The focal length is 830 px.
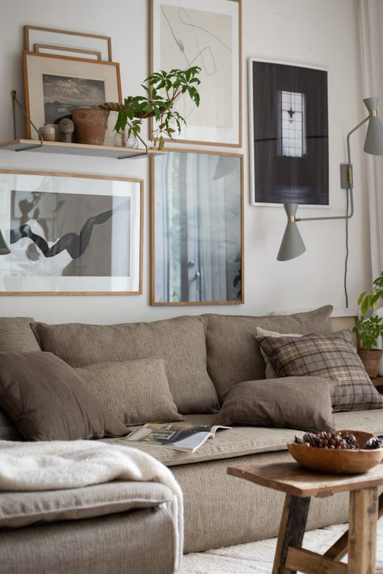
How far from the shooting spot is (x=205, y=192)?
4494 millimetres

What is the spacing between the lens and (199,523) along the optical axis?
308 cm

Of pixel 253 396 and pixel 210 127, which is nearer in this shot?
pixel 253 396

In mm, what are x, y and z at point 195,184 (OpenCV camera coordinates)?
(19, -549, 4458)

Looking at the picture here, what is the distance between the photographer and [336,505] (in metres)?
3.44

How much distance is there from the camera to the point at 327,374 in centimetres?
386

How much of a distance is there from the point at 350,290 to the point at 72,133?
200cm

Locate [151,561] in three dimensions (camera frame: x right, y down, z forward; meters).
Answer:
(-0.11, 0.73, 2.23)

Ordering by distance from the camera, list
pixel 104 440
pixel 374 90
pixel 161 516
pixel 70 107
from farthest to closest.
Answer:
1. pixel 374 90
2. pixel 70 107
3. pixel 104 440
4. pixel 161 516

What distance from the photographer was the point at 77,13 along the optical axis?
13.5 ft

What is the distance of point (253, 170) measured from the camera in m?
4.64

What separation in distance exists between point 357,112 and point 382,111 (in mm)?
198

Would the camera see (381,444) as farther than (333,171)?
No

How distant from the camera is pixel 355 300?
16.5 ft

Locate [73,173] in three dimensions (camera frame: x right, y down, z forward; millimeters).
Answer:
(-581, -557, 4083)

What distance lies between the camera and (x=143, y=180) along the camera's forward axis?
4300mm

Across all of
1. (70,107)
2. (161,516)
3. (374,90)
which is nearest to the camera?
(161,516)

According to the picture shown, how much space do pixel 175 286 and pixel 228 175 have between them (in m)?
0.70

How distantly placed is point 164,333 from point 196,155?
1093mm

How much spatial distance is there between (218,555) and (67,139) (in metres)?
1.99

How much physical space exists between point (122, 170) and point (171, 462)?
1.79 m

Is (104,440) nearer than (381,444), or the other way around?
(381,444)

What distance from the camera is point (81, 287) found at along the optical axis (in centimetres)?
410
